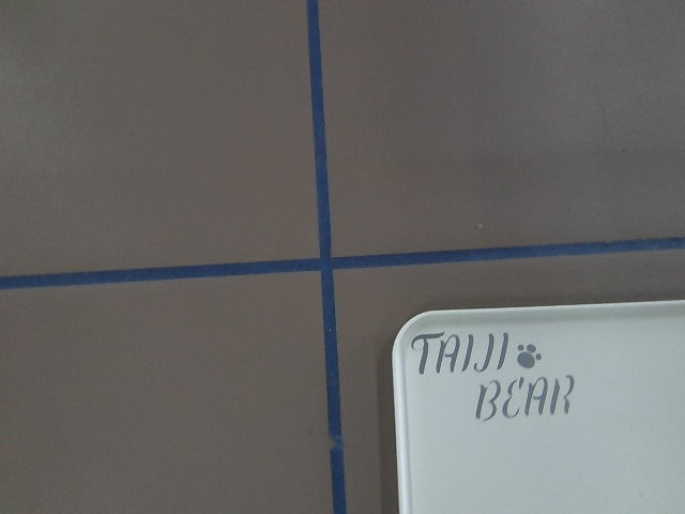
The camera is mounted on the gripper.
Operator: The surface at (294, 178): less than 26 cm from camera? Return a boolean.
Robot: False
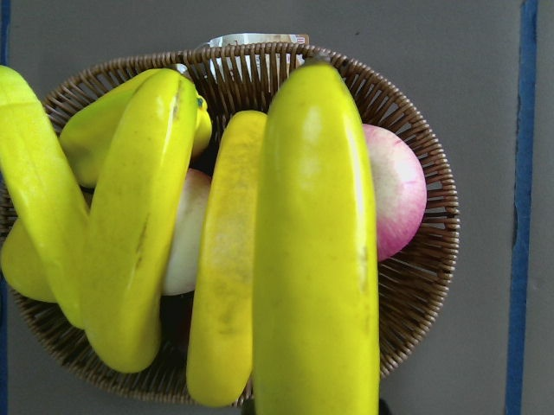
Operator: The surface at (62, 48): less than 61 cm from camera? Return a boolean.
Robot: True
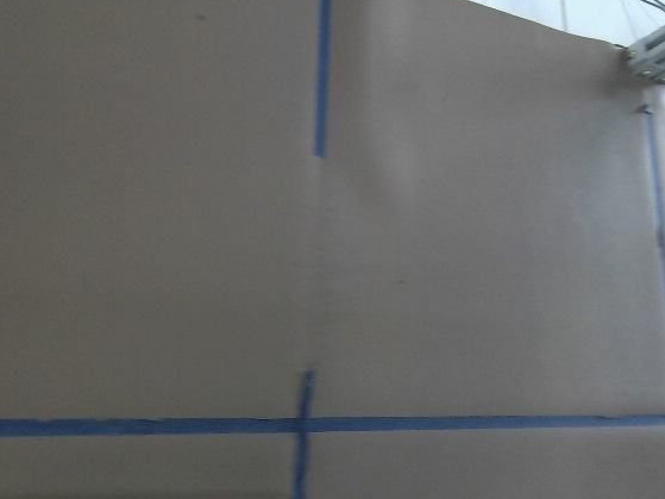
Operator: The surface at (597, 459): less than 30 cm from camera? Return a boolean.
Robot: False
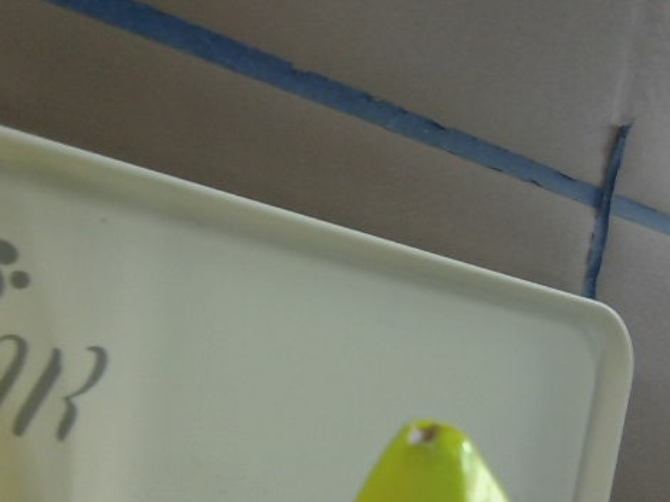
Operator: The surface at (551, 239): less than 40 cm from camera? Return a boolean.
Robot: True
